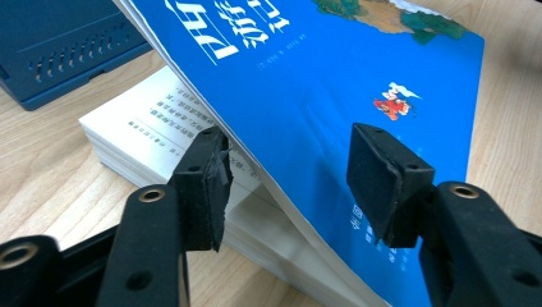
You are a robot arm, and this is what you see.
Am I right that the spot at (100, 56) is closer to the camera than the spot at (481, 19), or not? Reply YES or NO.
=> YES
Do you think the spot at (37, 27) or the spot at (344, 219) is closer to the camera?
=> the spot at (344, 219)
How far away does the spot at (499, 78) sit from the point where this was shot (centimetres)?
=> 24.6 cm
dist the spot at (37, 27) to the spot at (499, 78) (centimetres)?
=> 34.2 cm
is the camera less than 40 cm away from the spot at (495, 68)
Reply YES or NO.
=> YES
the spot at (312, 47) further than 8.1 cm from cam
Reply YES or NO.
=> YES
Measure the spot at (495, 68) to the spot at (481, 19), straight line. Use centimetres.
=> 9.4 cm
